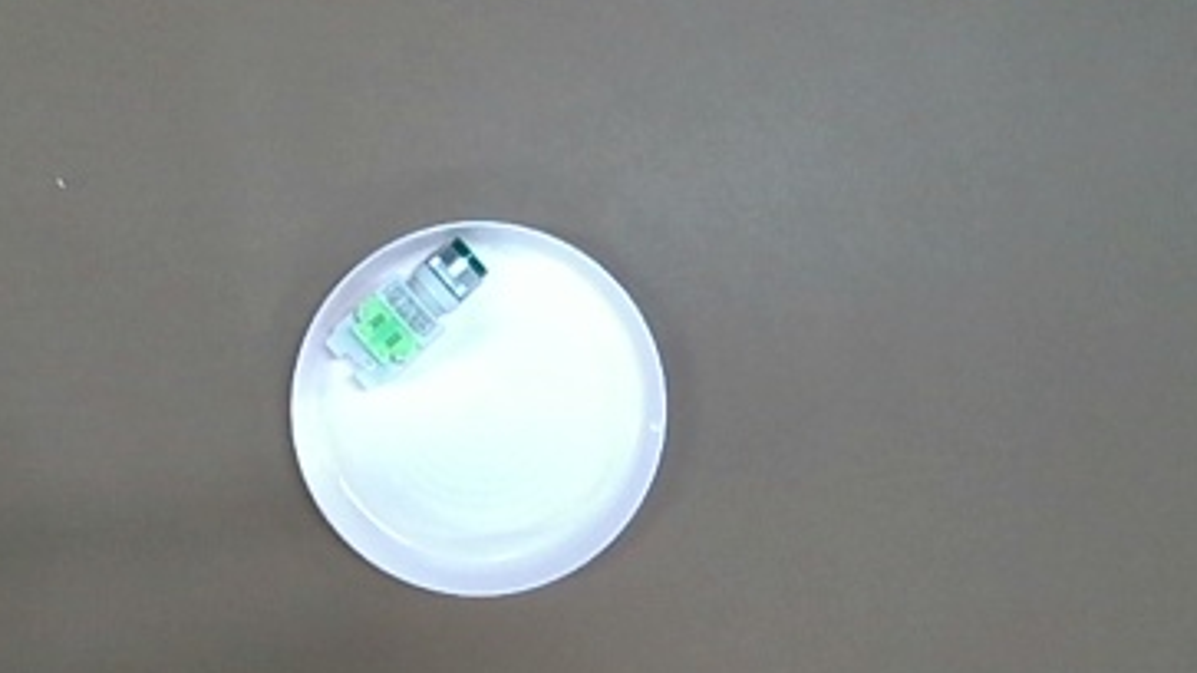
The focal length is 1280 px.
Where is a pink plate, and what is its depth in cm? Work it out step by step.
Position in the image: (535, 496)
Edges: (291, 409), (667, 409)
Size in the image = 667 - 291 = 376 px
Actual size ≈ 18.6 cm
Depth = focal length · actual size / size in the image = 1280 · 18.6 / 376 = 63.3 cm
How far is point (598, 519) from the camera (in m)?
0.638
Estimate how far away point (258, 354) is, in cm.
64.3
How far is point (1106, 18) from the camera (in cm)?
62.5
